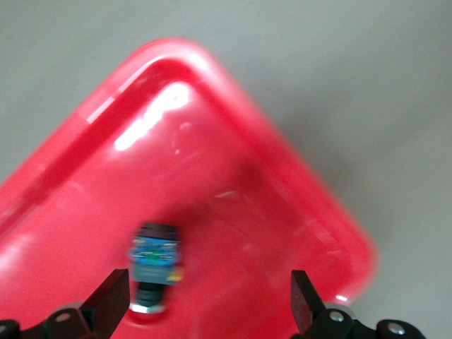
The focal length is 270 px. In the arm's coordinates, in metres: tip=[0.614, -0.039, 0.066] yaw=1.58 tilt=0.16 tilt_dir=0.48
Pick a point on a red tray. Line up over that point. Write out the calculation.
Red tray: pixel (168, 145)
Spot straight below the gripper: (209, 225)
Offset right in the picture ≈ -0.030 m
Offset up in the picture ≈ 0.070 m
Picture right, in the arm's axes = (cos(yaw), sin(yaw)) = (cos(1.58), sin(1.58)) = (-0.009, 1.000)
Picture up, in the arm's axes = (-sin(yaw), cos(yaw)) = (-1.000, -0.009)
Move = offset right · picture right + offset up · picture up = -0.030 · (-0.009, 1.000) + 0.070 · (-1.000, -0.009) = (-0.070, -0.031) m
Target = tip + move = (0.614, -0.039) + (-0.070, -0.031) = (0.544, -0.070) m
Length of the move = √((-0.070)² + (-0.031)²) = 0.077 m
Lined up before the move (within 0.02 m)? 0.077 ≥ 0.02, so no
